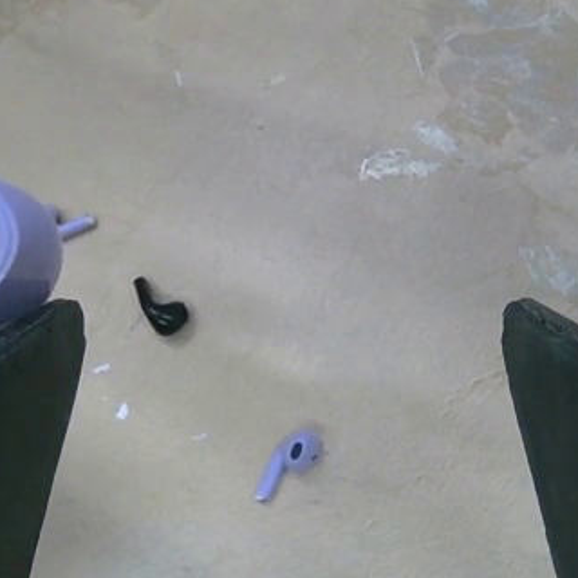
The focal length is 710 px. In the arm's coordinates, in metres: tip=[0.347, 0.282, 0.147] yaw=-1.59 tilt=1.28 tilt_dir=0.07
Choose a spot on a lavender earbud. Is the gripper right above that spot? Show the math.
Lavender earbud: at (295, 456)
Going straight down, the gripper lands at: (401, 403)
Gap right in the image ~ -0.040 m
Gap up in the image ~ -0.019 m
Image right, in the arm's axes = (cos(yaw), sin(yaw)) = (cos(-1.59), sin(-1.59)) = (-0.019, -1.000)
Image up, in the arm's axes = (-sin(yaw), cos(yaw)) = (1.000, -0.019)
Move = gap right * image right + gap up * image up = -0.040 * (-0.019, -1.000) + (-0.019) * (1.000, -0.019) = (-0.018, 0.040) m
Goal = tip + move = (0.347, 0.282) + (-0.018, 0.040) = (0.329, 0.322) m
Distance to move = sqrt((-0.018)**2 + 0.040**2) = 0.044 m
Lined up (within 0.02 m)? 0.044 >= 0.02, so no
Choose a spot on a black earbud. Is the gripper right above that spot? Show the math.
Black earbud: at (167, 316)
Going straight down, the gripper lands at: (401, 403)
Gap right in the image ~ -0.094 m
Gap up in the image ~ 0.038 m
Image right, in the arm's axes = (cos(yaw), sin(yaw)) = (cos(-1.59), sin(-1.59)) = (-0.019, -1.000)
Image up, in the arm's axes = (-sin(yaw), cos(yaw)) = (1.000, -0.019)
Move = gap right * image right + gap up * image up = -0.094 * (-0.019, -1.000) + 0.038 * (1.000, -0.019) = (0.040, 0.093) m
Goal = tip + move = (0.347, 0.282) + (0.040, 0.093) = (0.387, 0.375) m
Distance to move = sqrt(0.040**2 + 0.093**2) = 0.101 m
Lined up (within 0.02 m)? 0.101 >= 0.02, so no
